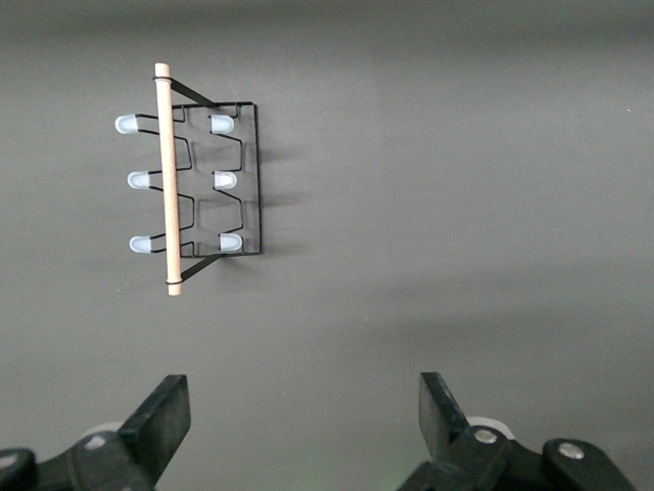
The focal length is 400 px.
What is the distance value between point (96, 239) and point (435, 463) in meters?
0.668

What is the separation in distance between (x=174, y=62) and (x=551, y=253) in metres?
0.643

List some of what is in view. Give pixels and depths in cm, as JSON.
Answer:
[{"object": "rack", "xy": [204, 184], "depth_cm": 60.8}]

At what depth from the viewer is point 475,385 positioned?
0.654 meters

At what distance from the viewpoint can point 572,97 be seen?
0.580 metres

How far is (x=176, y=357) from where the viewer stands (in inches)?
25.72

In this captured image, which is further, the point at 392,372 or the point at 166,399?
the point at 392,372

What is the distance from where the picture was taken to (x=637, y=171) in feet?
1.953

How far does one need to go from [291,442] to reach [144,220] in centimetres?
44.1

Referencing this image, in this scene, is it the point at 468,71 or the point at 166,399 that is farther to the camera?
the point at 468,71

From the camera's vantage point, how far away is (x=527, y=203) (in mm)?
606

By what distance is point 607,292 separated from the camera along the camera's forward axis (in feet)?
2.053

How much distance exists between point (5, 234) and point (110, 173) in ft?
0.662

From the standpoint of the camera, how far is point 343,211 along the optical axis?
0.612 m

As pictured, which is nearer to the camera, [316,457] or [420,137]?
[420,137]

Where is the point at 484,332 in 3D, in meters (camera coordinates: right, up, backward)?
(0.251, -0.134, -0.639)

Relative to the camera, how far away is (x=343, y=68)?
22.78 inches

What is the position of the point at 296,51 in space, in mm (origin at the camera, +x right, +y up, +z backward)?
(-49, 290, -576)
